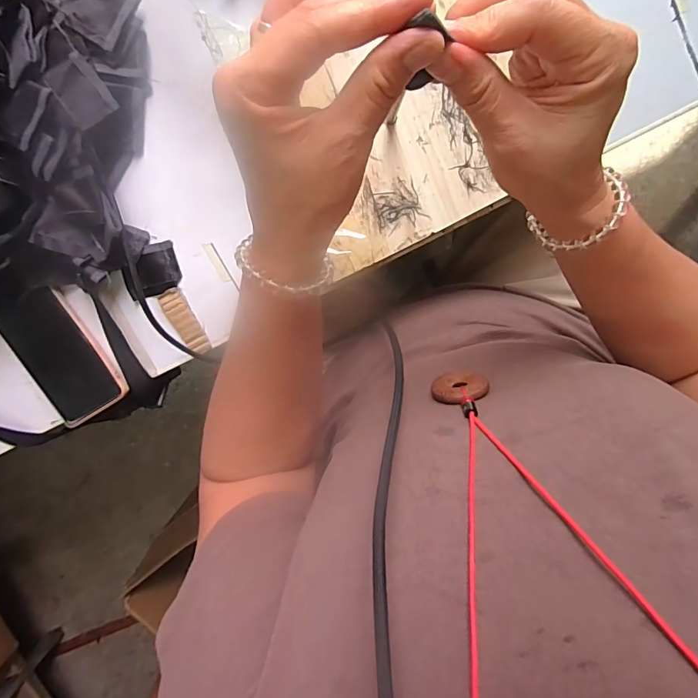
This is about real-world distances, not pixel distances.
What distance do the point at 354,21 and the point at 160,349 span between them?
0.37 metres

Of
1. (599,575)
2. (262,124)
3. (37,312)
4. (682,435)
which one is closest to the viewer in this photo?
(262,124)

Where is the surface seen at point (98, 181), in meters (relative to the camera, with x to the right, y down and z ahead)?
(-0.211, -0.145, 0.362)

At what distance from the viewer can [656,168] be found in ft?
3.24

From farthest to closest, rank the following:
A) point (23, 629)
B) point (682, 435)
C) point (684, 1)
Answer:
point (23, 629), point (684, 1), point (682, 435)

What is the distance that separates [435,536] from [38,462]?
4.954ft

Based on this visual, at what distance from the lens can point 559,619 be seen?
0.18 m

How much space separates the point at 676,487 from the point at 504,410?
0.09m

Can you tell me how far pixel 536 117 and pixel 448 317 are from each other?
23.4 centimetres

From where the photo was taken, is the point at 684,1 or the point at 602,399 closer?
the point at 602,399

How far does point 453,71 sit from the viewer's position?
0.17m

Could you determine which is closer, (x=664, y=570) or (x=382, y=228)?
(x=664, y=570)

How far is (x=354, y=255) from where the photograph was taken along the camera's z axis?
37.5 centimetres

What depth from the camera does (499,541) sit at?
209 millimetres

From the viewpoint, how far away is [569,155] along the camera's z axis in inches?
7.27

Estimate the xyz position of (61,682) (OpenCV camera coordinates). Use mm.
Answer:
(-930, 1074, 1567)

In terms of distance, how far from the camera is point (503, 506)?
0.22 m

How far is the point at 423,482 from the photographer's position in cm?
23.2

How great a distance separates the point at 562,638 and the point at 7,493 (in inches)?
64.21

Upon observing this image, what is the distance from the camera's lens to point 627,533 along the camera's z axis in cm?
19.2

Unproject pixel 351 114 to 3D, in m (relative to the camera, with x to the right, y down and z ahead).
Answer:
(0.002, -0.098, 0.169)

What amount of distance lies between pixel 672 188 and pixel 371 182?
1036 millimetres

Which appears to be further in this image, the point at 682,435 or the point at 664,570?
the point at 682,435
